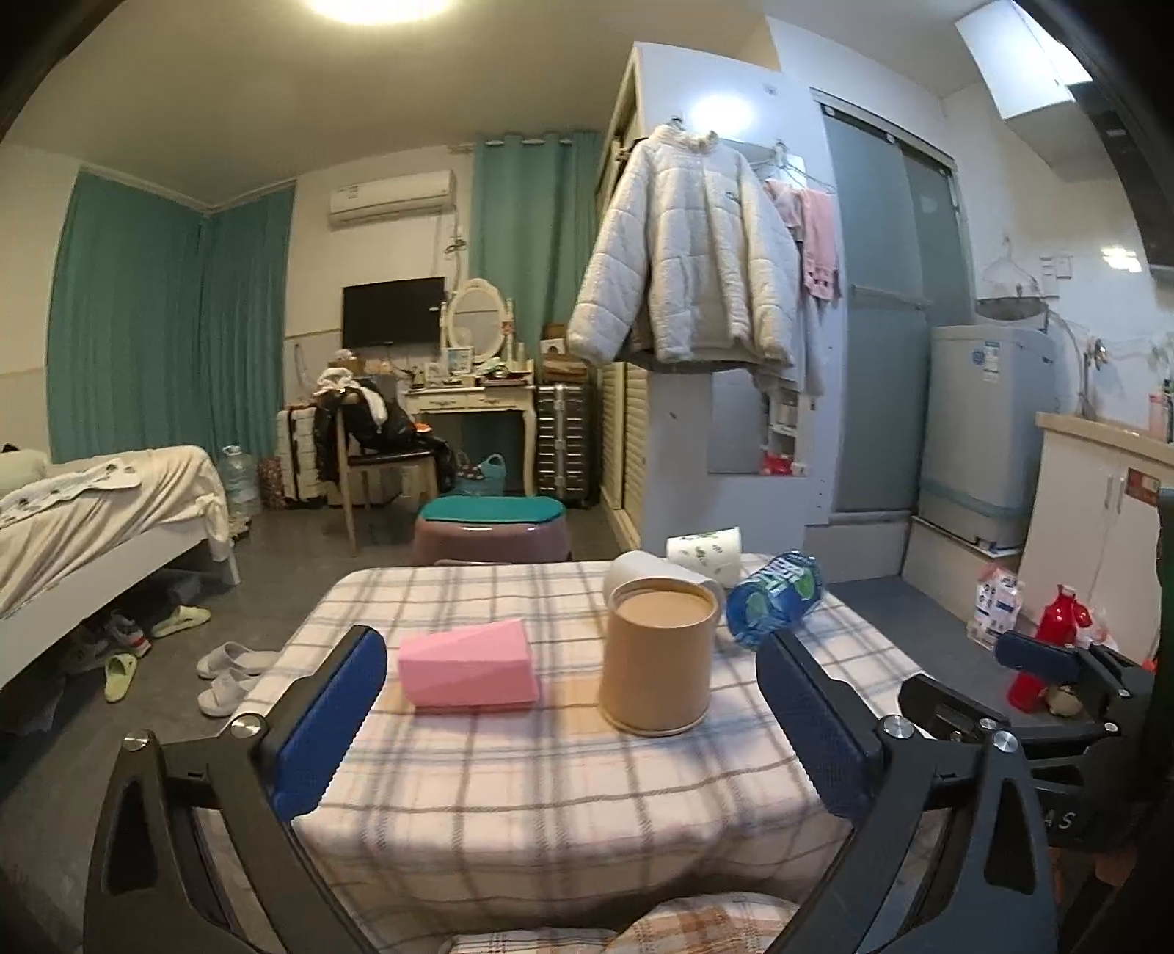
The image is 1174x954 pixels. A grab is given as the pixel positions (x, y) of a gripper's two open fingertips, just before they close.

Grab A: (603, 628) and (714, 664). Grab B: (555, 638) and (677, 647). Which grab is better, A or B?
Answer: A

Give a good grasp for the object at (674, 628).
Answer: [[596, 638], [723, 647]]

